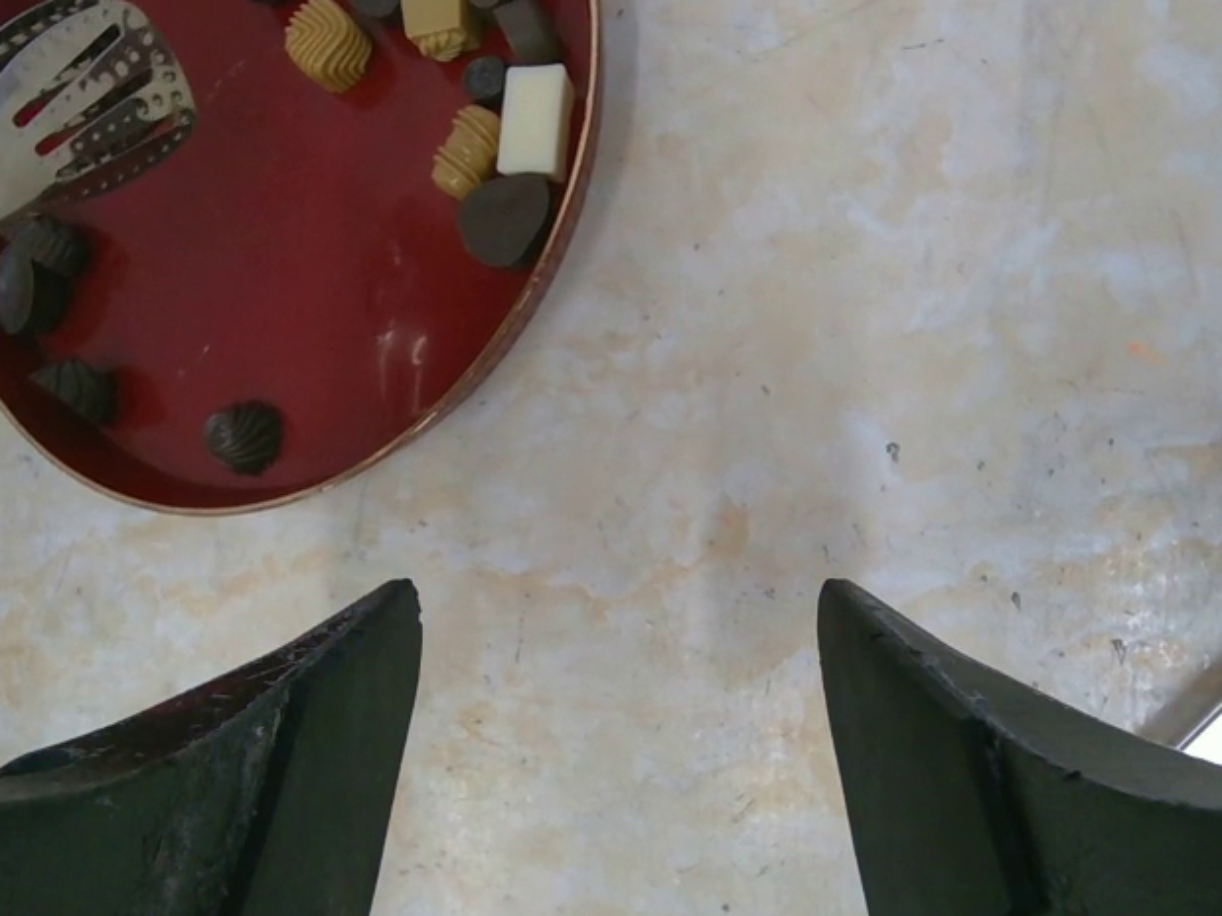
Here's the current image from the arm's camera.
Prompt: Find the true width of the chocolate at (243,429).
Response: It's about 2.6 cm across.

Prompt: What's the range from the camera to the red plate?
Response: The red plate sits about 33.2 cm away.

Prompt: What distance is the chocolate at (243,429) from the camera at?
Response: I'd estimate 31.7 cm.

